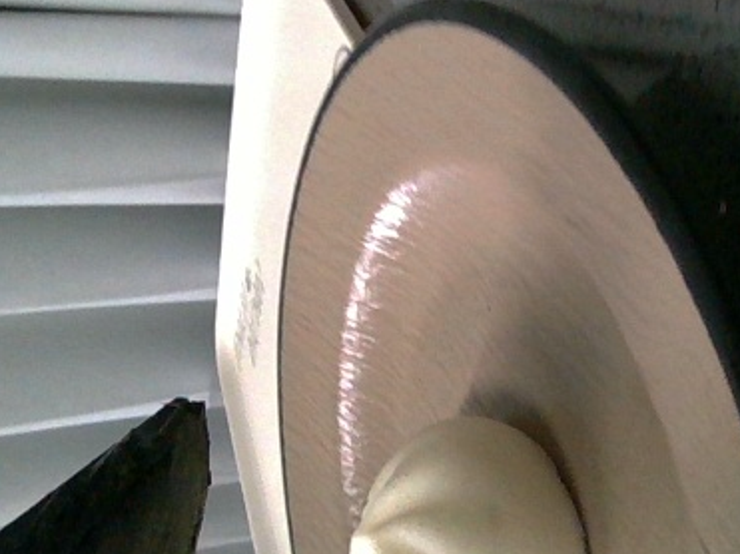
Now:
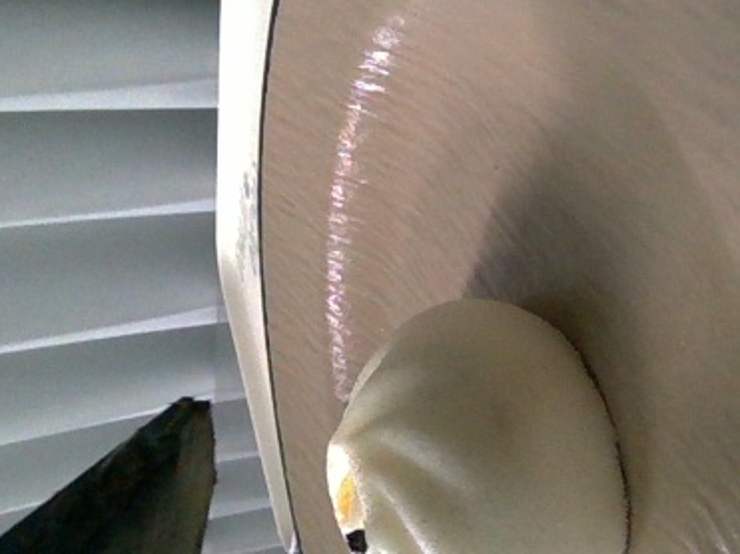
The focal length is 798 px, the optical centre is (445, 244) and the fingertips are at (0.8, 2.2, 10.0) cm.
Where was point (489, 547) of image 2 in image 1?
out of view
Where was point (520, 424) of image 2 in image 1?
[508, 523]
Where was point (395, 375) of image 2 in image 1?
[409, 481]
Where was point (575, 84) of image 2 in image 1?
[552, 260]
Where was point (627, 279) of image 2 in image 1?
[589, 408]
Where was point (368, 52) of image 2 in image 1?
[383, 206]
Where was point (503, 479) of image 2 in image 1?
out of view
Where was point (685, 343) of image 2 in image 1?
[631, 463]
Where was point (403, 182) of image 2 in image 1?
[410, 310]
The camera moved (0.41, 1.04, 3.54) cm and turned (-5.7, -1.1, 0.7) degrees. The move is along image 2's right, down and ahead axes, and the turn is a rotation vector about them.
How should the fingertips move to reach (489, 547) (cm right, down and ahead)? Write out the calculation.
In image 1: out of view, so can't triangulate
Depth by eye ≈ 11.0 cm
Right of the camera = (x - centre x) · depth / focal length = (489 - 445) · 11.0 / 798 = 0.6 cm
Down from the camera = (y - centre y) · depth / focal length = (547 - 244) · 11.0 / 798 = 4.2 cm
Offset = (right, down, depth) - fingertips = (0.6, 4.2, 11.0) - (0.8, 2.2, 10.0) = (-0.2, 2.0, 1.0) cm
Would the fingertips close on that exact spot? no
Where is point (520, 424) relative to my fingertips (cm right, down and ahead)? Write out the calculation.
In image 1: (508, 523)
Lens distortion: small, but the point shifts too little to triangulate reliably
Depth by eye ≈ 11.5 cm
Right of the camera = (x - centre x) · depth / focal length = (520 - 445) · 11.5 / 798 = 1.1 cm
Down from the camera = (y - centre y) · depth / focal length = (424 - 244) · 11.5 / 798 = 2.6 cm
Offset = (right, down, depth) - fingertips = (1.1, 2.6, 11.5) - (0.8, 2.2, 10.0) = (0.3, 0.4, 1.5) cm
Would the fingertips close on that exact spot? maybe
